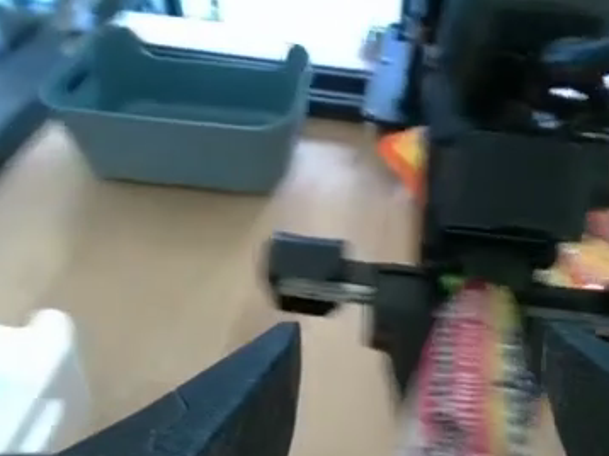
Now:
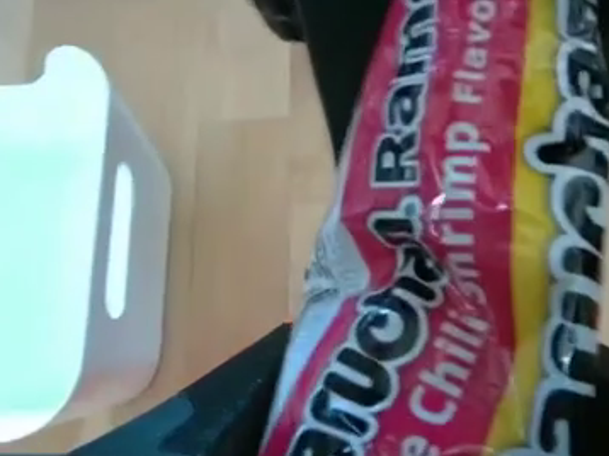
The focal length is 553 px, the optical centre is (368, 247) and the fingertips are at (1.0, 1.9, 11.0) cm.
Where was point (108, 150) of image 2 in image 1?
[49, 385]
